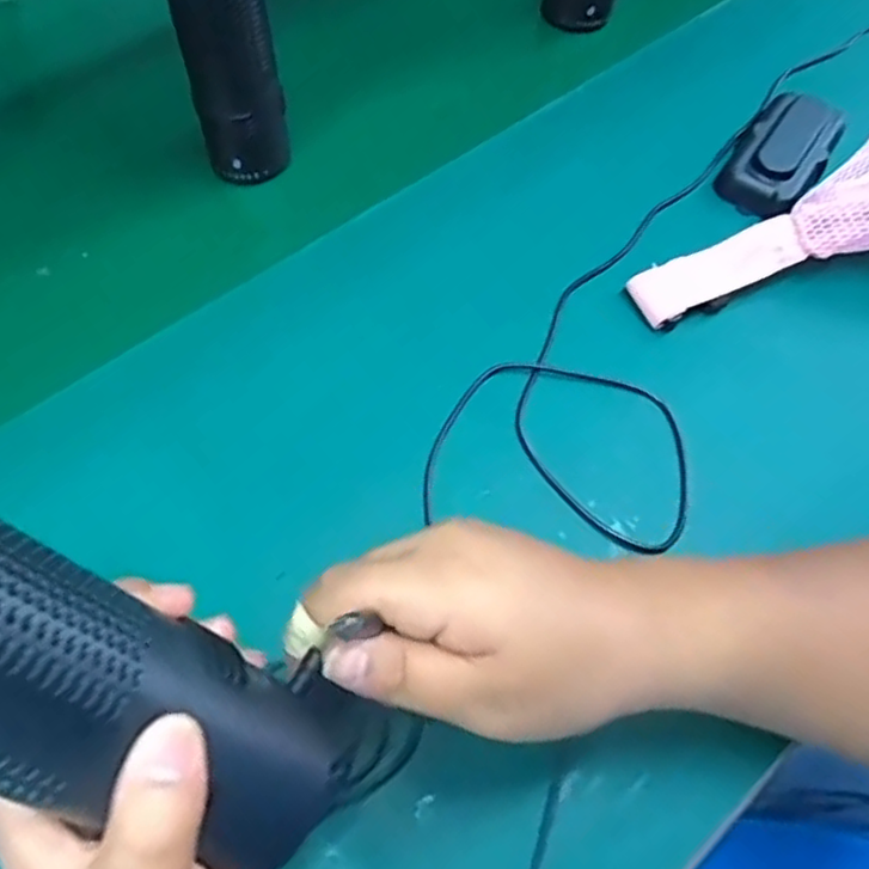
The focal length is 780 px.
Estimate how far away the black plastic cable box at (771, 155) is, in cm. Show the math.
Edge pixels: (820, 98), (744, 213)
True size ~ 9.0 cm
Apparent size = sqrt((820 - 744)**2 + (213 - 98)**2) = 138 px
Depth = focal length * true size / apparent size = 780 * 9.0 / 138 = 50.9 cm
